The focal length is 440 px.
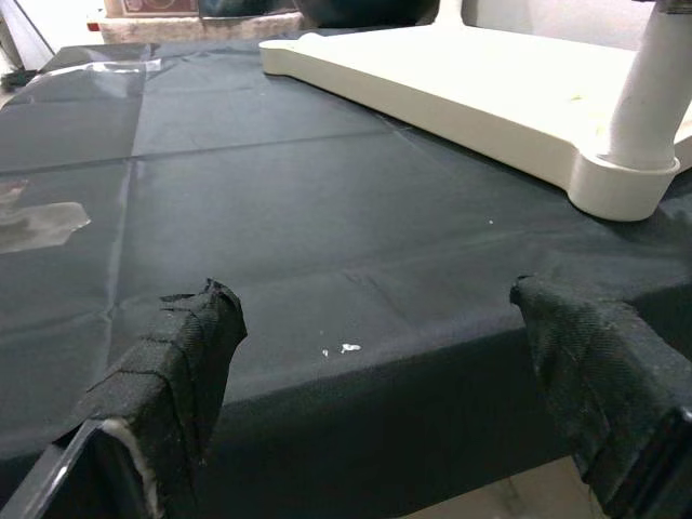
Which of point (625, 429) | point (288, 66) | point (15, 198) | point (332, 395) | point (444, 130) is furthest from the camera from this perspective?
point (288, 66)

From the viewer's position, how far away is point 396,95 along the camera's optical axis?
16.66 inches

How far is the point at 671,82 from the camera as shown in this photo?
23.3cm

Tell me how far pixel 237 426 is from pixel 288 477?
0.03 meters

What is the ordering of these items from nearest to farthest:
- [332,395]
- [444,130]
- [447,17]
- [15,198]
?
[332,395] < [15,198] < [444,130] < [447,17]

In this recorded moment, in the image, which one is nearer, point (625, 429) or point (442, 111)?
point (625, 429)

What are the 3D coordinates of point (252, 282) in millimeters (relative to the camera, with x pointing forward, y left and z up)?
(211, 48, -11)

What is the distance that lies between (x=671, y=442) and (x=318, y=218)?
0.22 meters

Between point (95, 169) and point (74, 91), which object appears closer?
point (95, 169)

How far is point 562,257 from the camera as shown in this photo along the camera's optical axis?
22.9 cm

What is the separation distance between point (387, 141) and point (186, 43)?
0.55m

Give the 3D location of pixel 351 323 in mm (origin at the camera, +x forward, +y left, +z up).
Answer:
(187, 0, -27)

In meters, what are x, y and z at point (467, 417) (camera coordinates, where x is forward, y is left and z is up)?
(0.181, -0.048, -0.065)

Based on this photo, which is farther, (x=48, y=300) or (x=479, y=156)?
(x=479, y=156)

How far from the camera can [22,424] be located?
145 mm

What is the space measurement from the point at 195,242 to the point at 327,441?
5.27 inches

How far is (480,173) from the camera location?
1.058 feet

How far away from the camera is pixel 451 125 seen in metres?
0.37

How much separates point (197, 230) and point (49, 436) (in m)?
0.13

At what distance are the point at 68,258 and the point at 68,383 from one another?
0.09m

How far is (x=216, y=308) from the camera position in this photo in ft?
0.29

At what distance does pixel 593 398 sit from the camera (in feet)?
0.25

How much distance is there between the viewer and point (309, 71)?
0.52m
